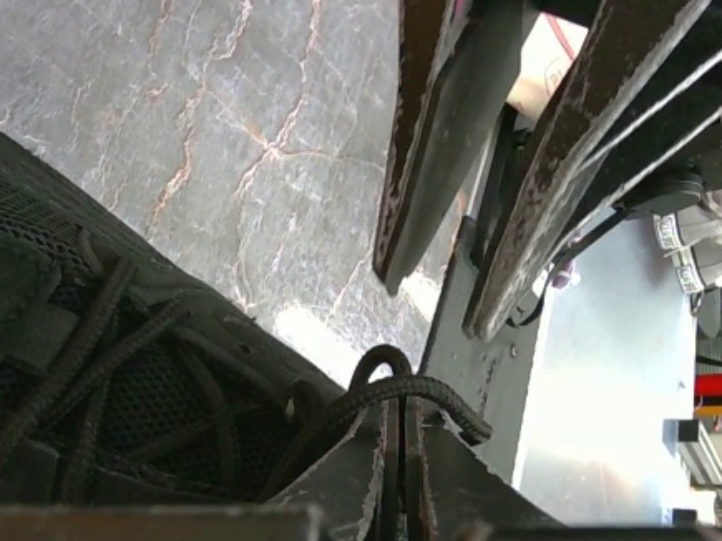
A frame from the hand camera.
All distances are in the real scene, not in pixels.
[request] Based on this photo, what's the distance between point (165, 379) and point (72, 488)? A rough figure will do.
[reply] 1 inch
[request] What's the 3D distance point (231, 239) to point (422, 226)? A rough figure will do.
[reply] 5 inches
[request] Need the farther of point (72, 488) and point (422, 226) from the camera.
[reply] point (422, 226)
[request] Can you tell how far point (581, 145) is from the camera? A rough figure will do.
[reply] 4 inches
